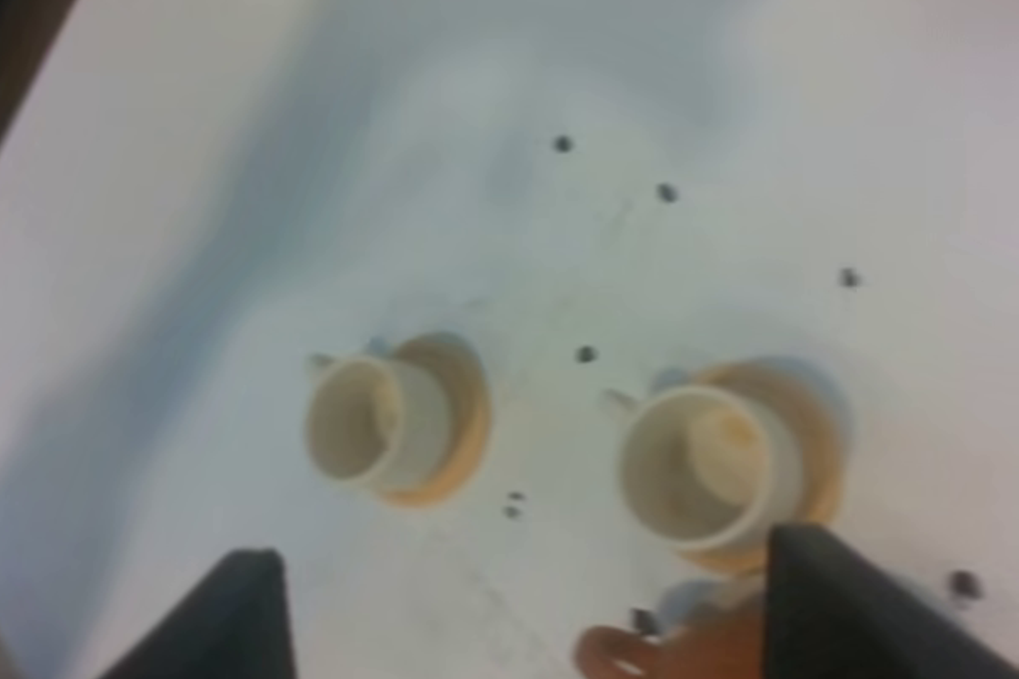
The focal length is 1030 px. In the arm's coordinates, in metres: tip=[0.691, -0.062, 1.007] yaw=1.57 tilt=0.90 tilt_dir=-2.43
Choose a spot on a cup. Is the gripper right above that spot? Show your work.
Cup: pixel (379, 418)
Where the gripper would land: (999, 569)
Offset right in the picture ~ -0.238 m
Offset up in the picture ~ 0.065 m
Picture right, in the arm's axes = (cos(yaw), sin(yaw)) = (cos(1.57), sin(1.57)) = (0.001, 1.000)
Picture up, in the arm's axes = (-sin(yaw), cos(yaw)) = (-1.000, 0.001)
Move = offset right * picture right + offset up * picture up = -0.238 * (0.001, 1.000) + 0.065 * (-1.000, 0.001) = (-0.065, -0.238) m
Target = tip + move = (0.691, -0.062) + (-0.065, -0.238) = (0.626, -0.300) m
Length of the move = sqrt((-0.065)**2 + (-0.238)**2) = 0.247 m
Lined up (within 0.02 m)? 0.247 >= 0.02, so no
